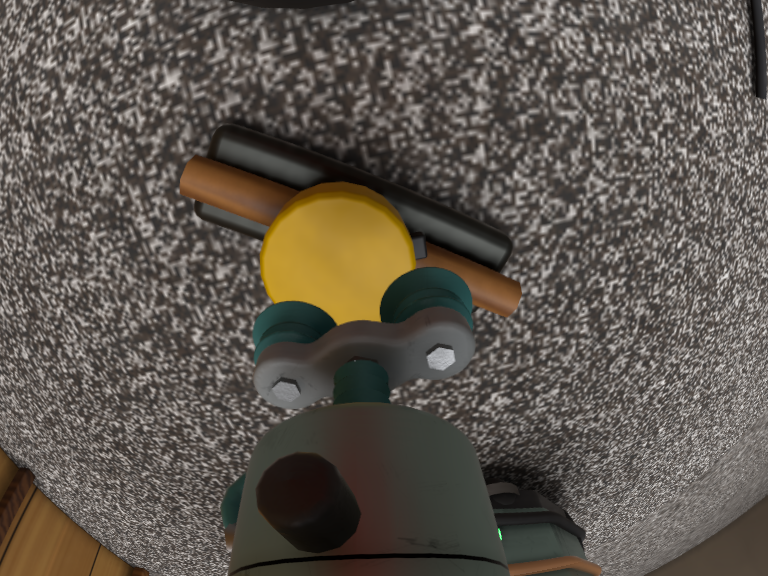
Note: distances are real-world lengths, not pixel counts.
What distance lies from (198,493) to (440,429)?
1.935 ft

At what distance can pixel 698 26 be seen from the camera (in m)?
0.229

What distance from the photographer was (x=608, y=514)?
25.74 inches

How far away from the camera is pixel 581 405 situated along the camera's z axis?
446mm

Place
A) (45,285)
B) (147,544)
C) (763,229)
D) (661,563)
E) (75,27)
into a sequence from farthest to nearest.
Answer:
1. (661,563)
2. (147,544)
3. (763,229)
4. (45,285)
5. (75,27)

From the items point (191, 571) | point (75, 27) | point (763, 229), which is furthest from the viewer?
point (191, 571)

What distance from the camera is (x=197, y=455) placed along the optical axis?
43.6 cm

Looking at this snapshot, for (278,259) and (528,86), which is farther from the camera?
(528,86)

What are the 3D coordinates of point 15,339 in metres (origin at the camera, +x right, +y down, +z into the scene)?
(-0.494, 0.069, 0.334)

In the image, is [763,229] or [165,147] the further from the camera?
[763,229]

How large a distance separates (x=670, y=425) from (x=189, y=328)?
0.757m

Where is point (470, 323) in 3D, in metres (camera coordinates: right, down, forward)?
(0.028, 0.011, 0.118)

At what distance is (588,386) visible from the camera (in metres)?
0.430

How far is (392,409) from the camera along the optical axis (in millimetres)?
66

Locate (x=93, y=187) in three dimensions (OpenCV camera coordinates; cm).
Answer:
(-26.8, -9.3, 27.0)

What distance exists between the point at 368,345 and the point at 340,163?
0.197 metres

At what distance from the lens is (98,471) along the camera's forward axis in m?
0.459

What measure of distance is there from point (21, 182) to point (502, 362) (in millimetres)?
555

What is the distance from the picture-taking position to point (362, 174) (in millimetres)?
270

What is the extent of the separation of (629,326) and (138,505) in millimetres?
825

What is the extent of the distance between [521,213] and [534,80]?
0.118 metres

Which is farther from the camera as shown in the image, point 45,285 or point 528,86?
point 45,285

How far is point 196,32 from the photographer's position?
8.84 inches
